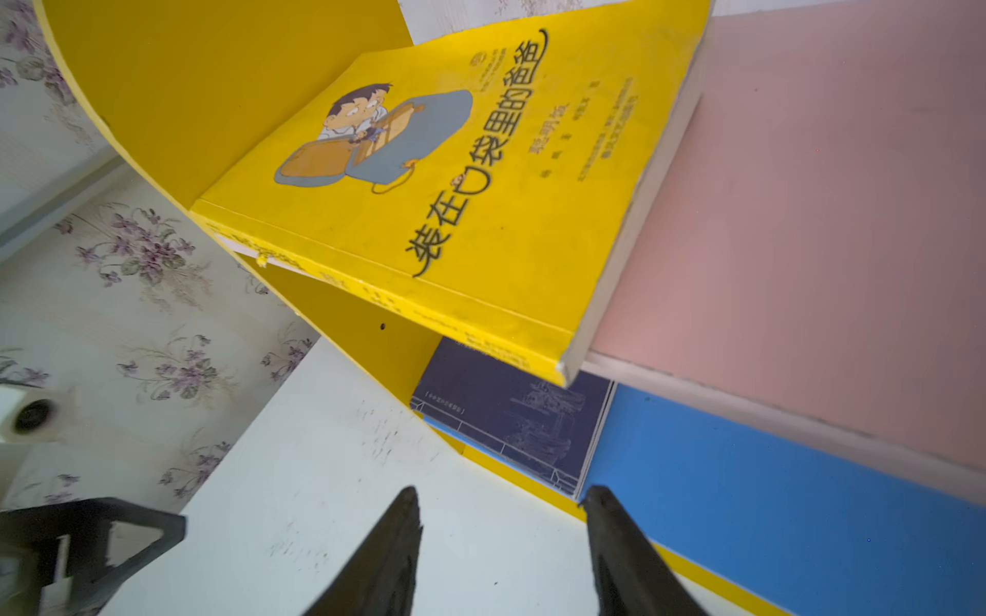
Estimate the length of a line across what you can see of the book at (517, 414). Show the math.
Real size ≈ 18.8 cm
Edge pixels: (419, 382), (597, 441)
Size in pixels = √((597 - 419)² + (441 - 382)²) = 188 px
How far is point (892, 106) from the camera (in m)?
0.114
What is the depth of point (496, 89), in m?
0.147
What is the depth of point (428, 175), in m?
0.132
